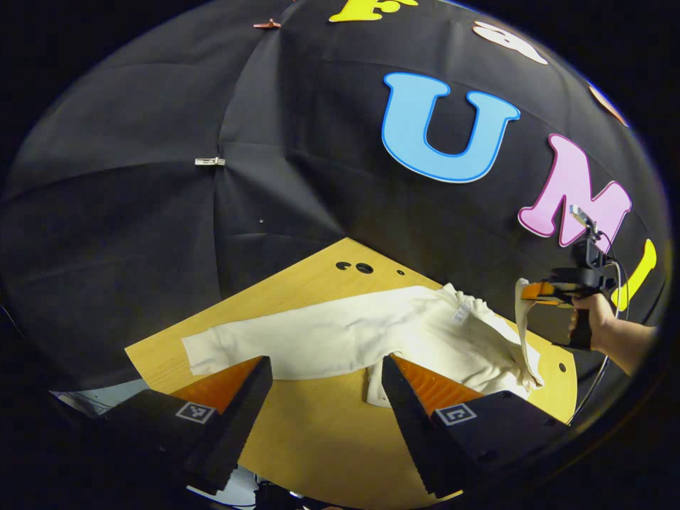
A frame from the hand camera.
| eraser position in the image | Not in this picture. |
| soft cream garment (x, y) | (330, 340) |
